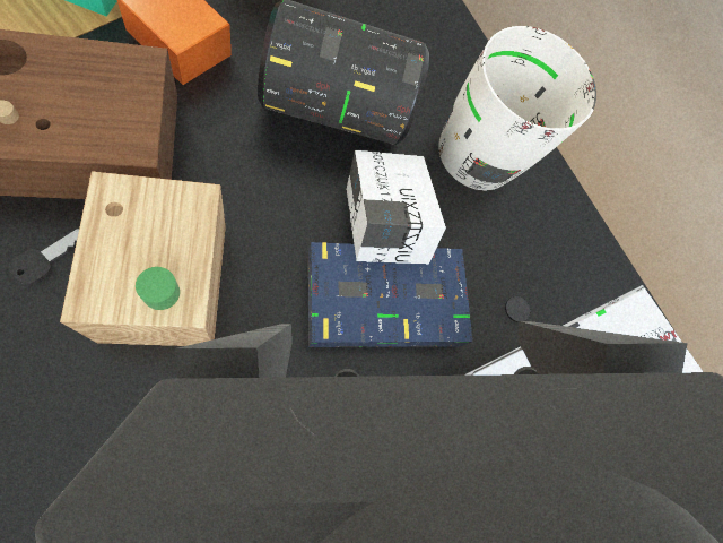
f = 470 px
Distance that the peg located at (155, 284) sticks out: 0.6 in
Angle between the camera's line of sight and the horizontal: 68 deg
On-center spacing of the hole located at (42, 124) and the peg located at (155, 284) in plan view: 5.1 in
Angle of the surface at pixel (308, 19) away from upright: 84 deg
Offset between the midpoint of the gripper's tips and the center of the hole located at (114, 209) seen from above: 5.9 in
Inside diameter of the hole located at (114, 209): 0.3 in
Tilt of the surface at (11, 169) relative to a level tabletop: 90 deg
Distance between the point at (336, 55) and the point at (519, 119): 4.9 in
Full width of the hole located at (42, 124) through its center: 0.3 in
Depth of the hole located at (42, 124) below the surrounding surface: 0.3 in
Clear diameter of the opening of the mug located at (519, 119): 3.2 in
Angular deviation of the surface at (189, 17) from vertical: 90 deg
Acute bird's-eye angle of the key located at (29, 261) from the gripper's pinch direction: 44 deg
